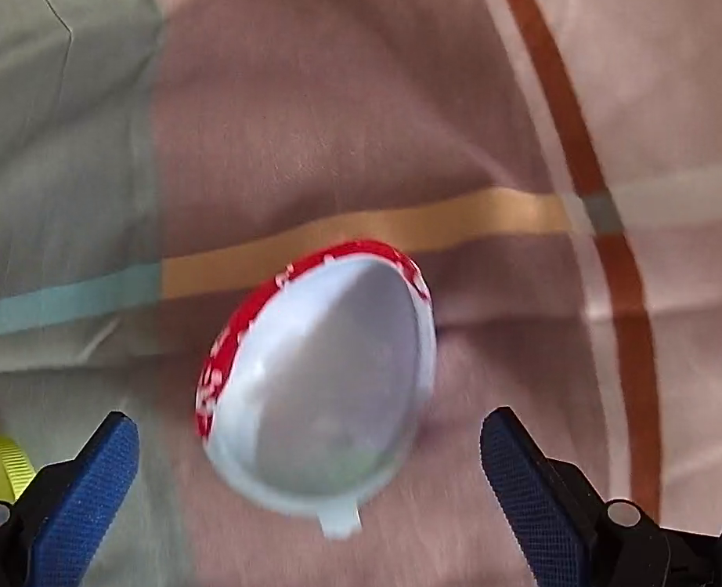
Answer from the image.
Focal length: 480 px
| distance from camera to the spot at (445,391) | 135 millimetres |
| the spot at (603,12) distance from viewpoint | 125 millimetres |
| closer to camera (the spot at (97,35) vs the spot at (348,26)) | The spot at (348,26) |
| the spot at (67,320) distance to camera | 159 millimetres |
